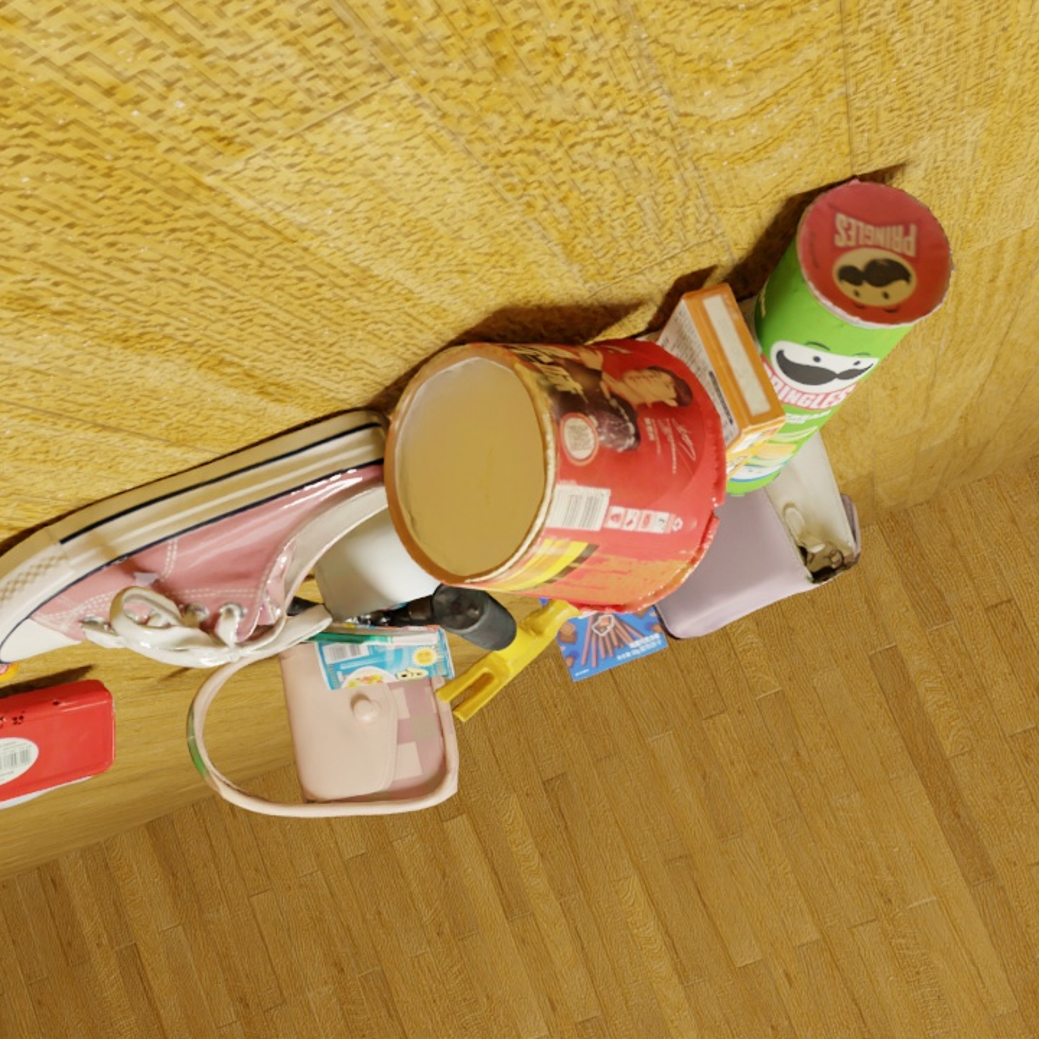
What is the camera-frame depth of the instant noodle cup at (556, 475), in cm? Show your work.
Opposite edges: (384, 475), (727, 475)
Physical size across the line of sight ≈ 16.1 cm
Apparent size = 727 − 384 = 343 px
Focal length ≈ 1320 px
Distance = focal length × physical size / apparent size = 1320 × 16.1 / 343 = 62.0 cm
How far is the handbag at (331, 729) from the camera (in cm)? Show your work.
Opposite edges: (187, 734), (455, 724)
Physical size across the line of sight ≈ 24.0 cm
Apparent size = √((455 − 187)² + (734 − 724)²) = 268 px
Distance = focal length × physical size / apparent size = 1320 × 24.0 / 268 = 118.2 cm
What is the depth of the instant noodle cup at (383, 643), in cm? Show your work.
Opposite edges: (317, 653), (447, 641)
Physical size across the line of sight ≈ 11.2 cm
Apparent size = √((447 − 317)² + (653 − 641)²) = 131 px
Distance = focal length × physical size / apparent size = 1320 × 11.2 / 131 = 112.9 cm
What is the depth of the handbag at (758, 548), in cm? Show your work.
Opposite edges: (663, 626), (844, 495)
Physical size across the line of sight ≈ 18.0 cm
Apparent size = √((844 − 663)² + (626 − 495)²) = 223 px
Distance = focal length × physical size / apparent size = 1320 × 18.0 / 223 = 106.5 cm
